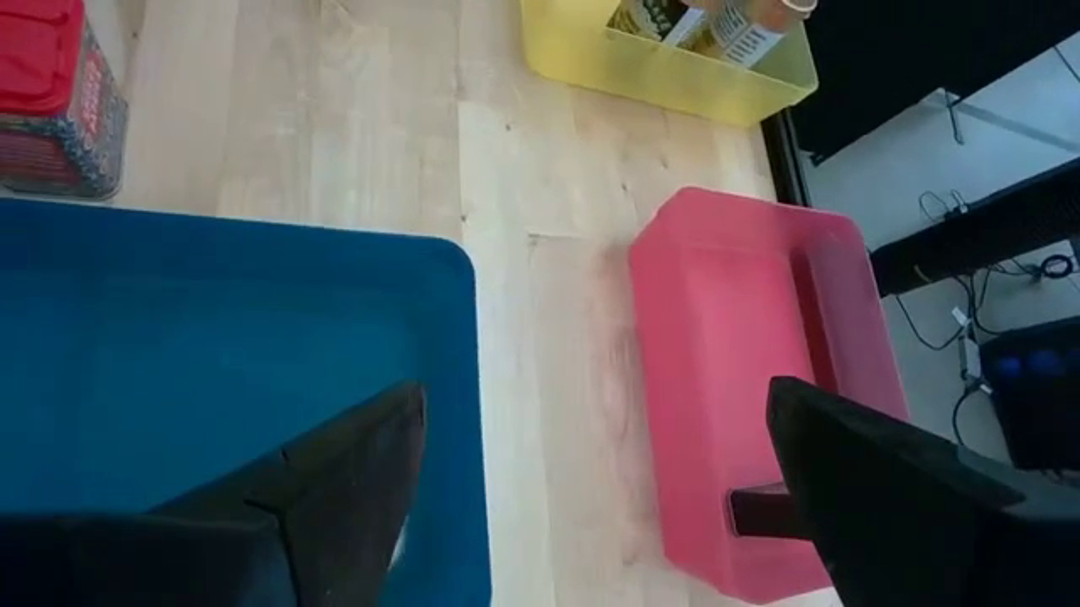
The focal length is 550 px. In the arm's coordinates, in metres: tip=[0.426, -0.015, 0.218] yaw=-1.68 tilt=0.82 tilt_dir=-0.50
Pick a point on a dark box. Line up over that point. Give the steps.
Dark box: at (760, 508)
Going straight down, the gripper lands at: (411, 478)
Offset right in the image ~ 0.225 m
Offset up in the image ~ -0.015 m
Image right, in the arm's axes = (cos(yaw), sin(yaw)) = (cos(-1.68), sin(-1.68)) = (-0.109, -0.994)
Image up, in the arm's axes = (-sin(yaw), cos(yaw)) = (0.994, -0.109)
Move = offset right * image right + offset up * image up = 0.225 * (-0.109, -0.994) + (-0.015) * (0.994, -0.109) = (-0.039, -0.222) m
Goal = tip + move = (0.426, -0.015) + (-0.039, -0.222) = (0.387, -0.237) m
Distance to move = sqrt((-0.039)**2 + (-0.222)**2) = 0.225 m
Lined up before the move (within 0.02 m)? 0.225 >= 0.02, so no
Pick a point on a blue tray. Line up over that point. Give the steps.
Blue tray: at (205, 371)
Going straight down, the gripper lands at: (411, 478)
Offset right in the image ~ -0.110 m
Offset up in the image ~ 0.048 m
Image right, in the arm's axes = (cos(yaw), sin(yaw)) = (cos(-1.68), sin(-1.68)) = (-0.109, -0.994)
Image up, in the arm's axes = (-sin(yaw), cos(yaw)) = (0.994, -0.109)
Move = offset right * image right + offset up * image up = -0.110 * (-0.109, -0.994) + 0.048 * (0.994, -0.109) = (0.060, 0.104) m
Goal = tip + move = (0.426, -0.015) + (0.060, 0.104) = (0.486, 0.089) m
Distance to move = sqrt(0.060**2 + 0.104**2) = 0.120 m
Lined up before the move (within 0.02 m)? 0.120 >= 0.02, so no
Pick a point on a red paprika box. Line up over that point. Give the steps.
Red paprika box: at (51, 85)
Going straight down, the gripper lands at: (411, 478)
Offset right in the image ~ -0.168 m
Offset up in the image ~ 0.137 m
Image right, in the arm's axes = (cos(yaw), sin(yaw)) = (cos(-1.68), sin(-1.68)) = (-0.109, -0.994)
Image up, in the arm's axes = (-sin(yaw), cos(yaw)) = (0.994, -0.109)
Move = offset right * image right + offset up * image up = -0.168 * (-0.109, -0.994) + 0.137 * (0.994, -0.109) = (0.154, 0.152) m
Goal = tip + move = (0.426, -0.015) + (0.154, 0.152) = (0.580, 0.137) m
Distance to move = sqrt(0.154**2 + 0.152**2) = 0.216 m
Lined up before the move (within 0.02 m)? 0.216 >= 0.02, so no
